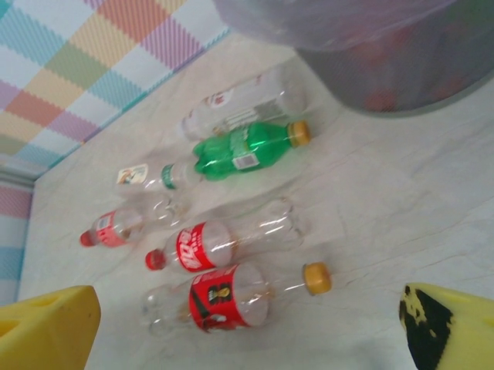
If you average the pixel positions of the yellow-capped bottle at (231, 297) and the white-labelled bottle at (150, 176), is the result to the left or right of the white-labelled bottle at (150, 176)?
right

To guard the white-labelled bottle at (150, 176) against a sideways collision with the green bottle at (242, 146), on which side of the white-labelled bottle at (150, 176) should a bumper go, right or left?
right

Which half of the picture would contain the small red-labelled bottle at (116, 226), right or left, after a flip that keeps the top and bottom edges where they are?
right

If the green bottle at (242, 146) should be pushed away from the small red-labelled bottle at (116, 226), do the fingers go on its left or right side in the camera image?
left

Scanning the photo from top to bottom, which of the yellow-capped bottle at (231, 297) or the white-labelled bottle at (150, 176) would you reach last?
the yellow-capped bottle

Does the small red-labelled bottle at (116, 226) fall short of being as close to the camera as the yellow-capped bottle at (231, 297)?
yes

